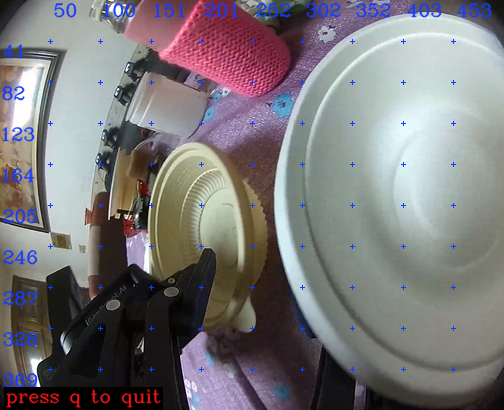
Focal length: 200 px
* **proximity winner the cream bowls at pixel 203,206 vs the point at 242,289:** point at 242,289
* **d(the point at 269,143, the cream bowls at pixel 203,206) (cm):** 8.2
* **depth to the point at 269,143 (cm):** 15.7
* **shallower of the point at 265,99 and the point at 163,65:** point at 265,99
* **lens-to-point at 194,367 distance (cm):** 19.5
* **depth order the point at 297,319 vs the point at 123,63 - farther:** point at 123,63
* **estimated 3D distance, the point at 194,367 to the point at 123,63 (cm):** 154.8
